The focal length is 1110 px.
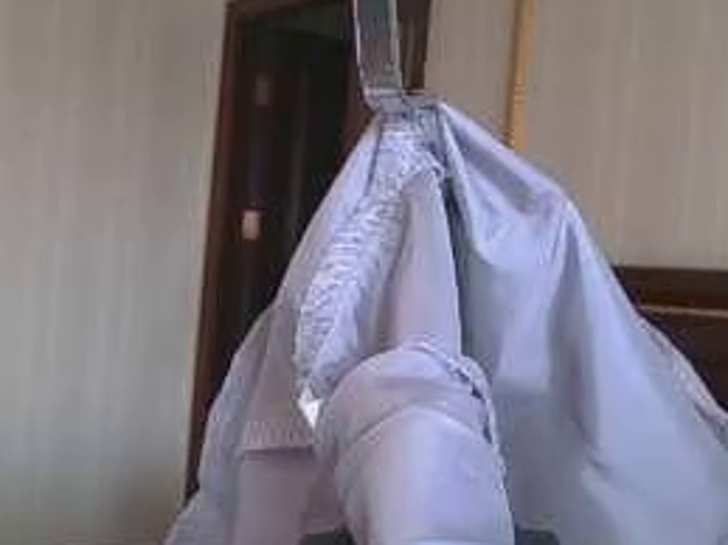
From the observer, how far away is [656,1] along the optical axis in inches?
99.25

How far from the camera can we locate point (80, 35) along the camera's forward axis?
3810 mm

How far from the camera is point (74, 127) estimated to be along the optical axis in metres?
3.808

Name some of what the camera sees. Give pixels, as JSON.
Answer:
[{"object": "shirt", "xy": [498, 372]}]

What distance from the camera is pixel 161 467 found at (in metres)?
4.049

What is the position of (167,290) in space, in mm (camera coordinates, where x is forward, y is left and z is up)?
(4039, 713, -69)

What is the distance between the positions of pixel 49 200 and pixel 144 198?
0.354 meters

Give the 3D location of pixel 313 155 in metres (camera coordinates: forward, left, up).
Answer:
(4.135, 0.184, 0.431)

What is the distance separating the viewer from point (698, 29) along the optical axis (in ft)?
7.946

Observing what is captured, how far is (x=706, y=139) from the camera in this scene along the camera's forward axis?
2.383 metres

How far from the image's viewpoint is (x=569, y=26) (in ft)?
8.956

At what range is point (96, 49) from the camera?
3.845 metres
